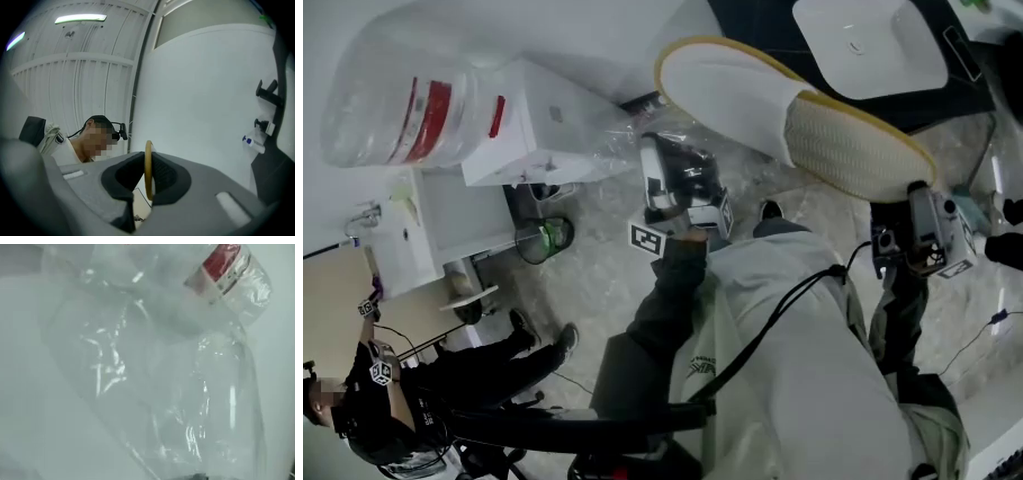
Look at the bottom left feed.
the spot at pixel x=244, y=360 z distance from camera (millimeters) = 688
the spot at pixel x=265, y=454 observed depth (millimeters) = 745
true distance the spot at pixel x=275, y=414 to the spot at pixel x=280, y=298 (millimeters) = 807
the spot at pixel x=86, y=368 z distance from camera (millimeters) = 458
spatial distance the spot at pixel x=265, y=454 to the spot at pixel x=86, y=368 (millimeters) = 1083
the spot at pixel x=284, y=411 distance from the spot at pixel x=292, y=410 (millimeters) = 154
